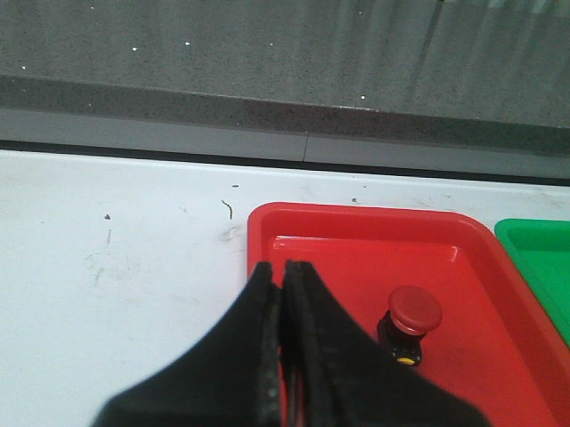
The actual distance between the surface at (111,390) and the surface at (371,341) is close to 30 centimeters.
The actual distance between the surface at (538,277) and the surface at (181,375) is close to 50 centimeters.
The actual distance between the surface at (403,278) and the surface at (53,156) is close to 43 centimeters.
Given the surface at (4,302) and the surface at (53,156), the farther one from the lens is the surface at (53,156).
